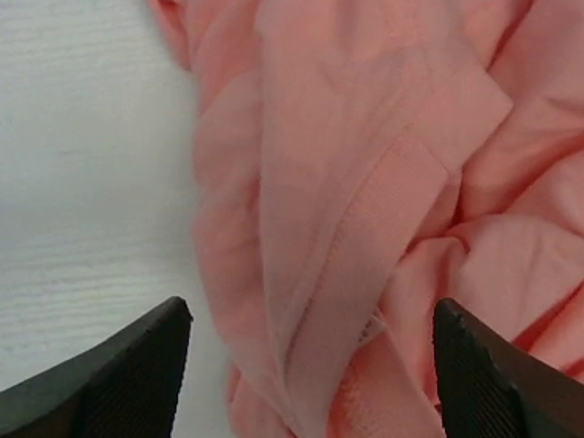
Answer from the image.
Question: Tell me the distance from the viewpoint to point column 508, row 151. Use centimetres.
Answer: Somewhere near 18.6 centimetres.

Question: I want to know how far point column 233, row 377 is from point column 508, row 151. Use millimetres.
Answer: Roughly 147 millimetres.

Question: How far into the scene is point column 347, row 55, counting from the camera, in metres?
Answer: 0.181 metres or so.

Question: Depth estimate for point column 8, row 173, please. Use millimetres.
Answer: Estimated at 246 millimetres.

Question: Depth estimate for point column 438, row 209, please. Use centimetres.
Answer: It's about 17.8 centimetres away.

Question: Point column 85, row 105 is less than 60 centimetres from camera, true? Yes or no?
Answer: Yes.

